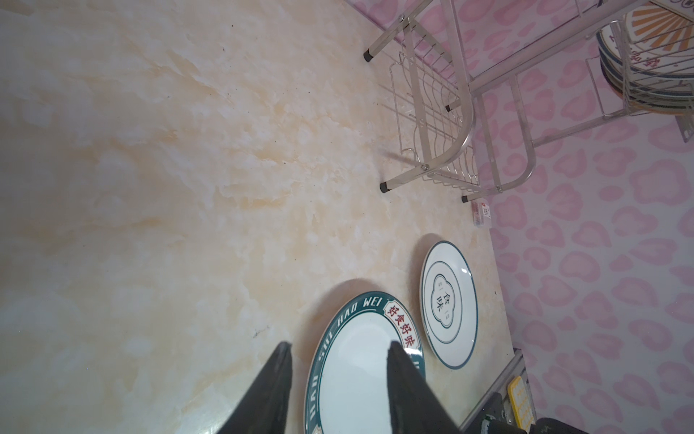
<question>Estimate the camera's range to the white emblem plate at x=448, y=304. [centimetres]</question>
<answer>45.6 cm</answer>
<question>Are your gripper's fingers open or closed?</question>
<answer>They are open, with a gap between them.</answer>
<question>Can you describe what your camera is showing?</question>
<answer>Two plates lie on a beige marbled surface below your gripper's dark fingers, near a metal rack holding a stack of plates and a wall with a pink heart pattern.</answer>
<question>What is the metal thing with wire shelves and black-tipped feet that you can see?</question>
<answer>It is a metal wire rack.</answer>
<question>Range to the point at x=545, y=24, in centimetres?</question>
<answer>58.0 cm</answer>
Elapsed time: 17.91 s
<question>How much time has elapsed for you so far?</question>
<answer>17.91 s have elapsed.</answer>
